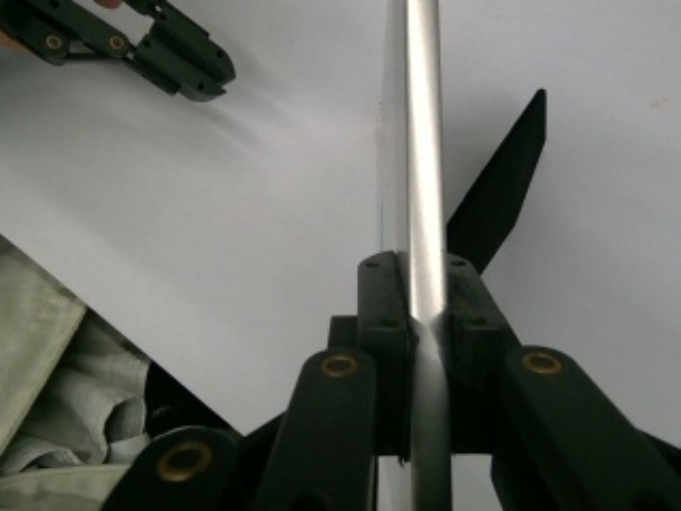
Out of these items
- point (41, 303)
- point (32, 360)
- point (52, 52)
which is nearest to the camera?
point (52, 52)

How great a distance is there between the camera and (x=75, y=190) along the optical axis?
281 millimetres

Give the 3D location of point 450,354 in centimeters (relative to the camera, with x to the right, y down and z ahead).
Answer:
(1.9, 1.7, 7.9)

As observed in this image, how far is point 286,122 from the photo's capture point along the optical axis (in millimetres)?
260

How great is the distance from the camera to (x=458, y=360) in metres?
0.076

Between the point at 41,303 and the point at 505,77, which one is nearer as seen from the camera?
the point at 505,77

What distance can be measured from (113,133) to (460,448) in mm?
275

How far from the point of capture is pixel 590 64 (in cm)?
23.1

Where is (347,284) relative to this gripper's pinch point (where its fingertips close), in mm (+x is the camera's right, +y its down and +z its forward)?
(-12, 9, 130)

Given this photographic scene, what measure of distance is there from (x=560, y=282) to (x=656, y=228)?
0.175 feet

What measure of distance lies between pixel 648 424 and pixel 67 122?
35.5cm

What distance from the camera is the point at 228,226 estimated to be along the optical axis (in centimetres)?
25.9

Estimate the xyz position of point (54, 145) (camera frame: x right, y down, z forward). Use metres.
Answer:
(-0.170, -0.066, 0.287)

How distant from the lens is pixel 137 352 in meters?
0.344

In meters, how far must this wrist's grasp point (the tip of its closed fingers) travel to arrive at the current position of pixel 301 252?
0.143

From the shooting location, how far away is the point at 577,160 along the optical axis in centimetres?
22.6

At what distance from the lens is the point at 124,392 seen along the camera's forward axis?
12.21 inches

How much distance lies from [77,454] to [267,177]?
0.203 meters

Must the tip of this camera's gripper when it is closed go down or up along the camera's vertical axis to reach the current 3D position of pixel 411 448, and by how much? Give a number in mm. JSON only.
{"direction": "down", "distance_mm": 26}

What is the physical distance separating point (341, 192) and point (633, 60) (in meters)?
0.165

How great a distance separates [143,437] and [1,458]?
0.236 feet

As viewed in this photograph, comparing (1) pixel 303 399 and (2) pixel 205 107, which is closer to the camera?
(1) pixel 303 399

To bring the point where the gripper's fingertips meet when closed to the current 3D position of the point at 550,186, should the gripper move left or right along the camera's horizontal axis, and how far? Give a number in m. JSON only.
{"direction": "right", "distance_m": 0.090}

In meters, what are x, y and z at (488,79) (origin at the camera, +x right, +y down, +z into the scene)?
(0.079, -0.093, 0.240)

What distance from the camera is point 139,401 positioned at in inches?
12.37

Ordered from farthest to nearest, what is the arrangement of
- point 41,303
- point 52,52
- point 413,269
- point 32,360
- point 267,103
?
1. point 41,303
2. point 32,360
3. point 267,103
4. point 52,52
5. point 413,269

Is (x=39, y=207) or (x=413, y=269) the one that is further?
(x=39, y=207)
